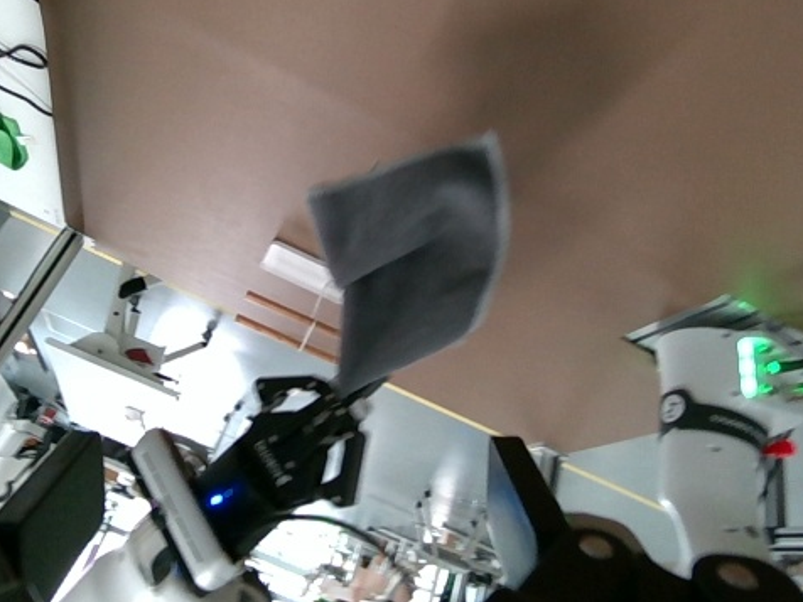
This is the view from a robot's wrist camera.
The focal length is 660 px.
Input: how far forward must the claw go to be level with the grey towel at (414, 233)
(A) 224 millimetres
(B) 353 millimetres
(C) 142 millimetres
Output: B
Input: How far must the arm move sideways so the gripper is aligned with the grey towel?
(A) right by 69 millimetres
(B) left by 69 millimetres
Output: A
